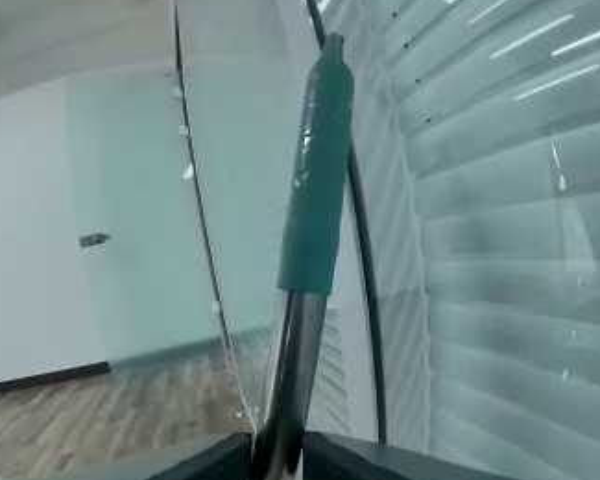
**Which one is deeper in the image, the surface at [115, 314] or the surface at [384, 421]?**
The surface at [115, 314].

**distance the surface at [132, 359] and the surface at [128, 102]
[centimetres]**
220 cm.

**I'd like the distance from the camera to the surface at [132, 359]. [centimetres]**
191 cm.

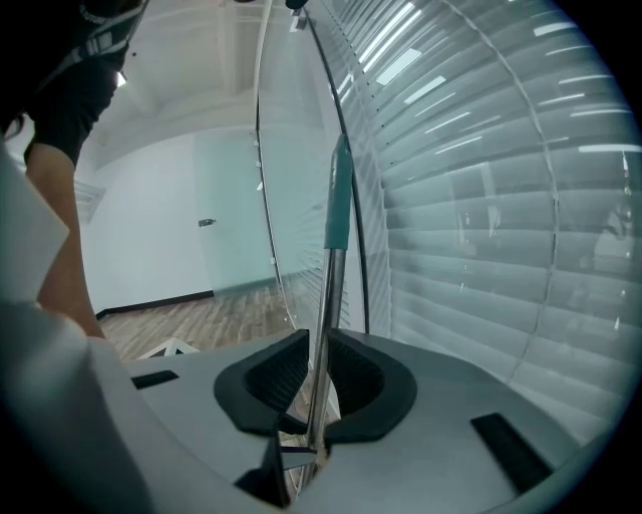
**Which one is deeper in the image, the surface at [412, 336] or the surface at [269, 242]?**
The surface at [269, 242].

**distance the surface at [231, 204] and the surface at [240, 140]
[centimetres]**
108 cm.

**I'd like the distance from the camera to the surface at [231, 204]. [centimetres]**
197 cm.

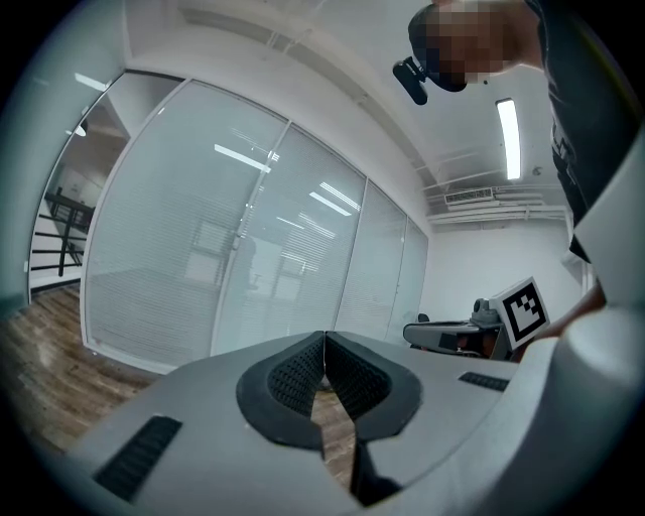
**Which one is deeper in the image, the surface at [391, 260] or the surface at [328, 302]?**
The surface at [391, 260].

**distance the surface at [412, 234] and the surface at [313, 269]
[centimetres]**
225 cm.

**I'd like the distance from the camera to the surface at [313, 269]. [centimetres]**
147 cm.

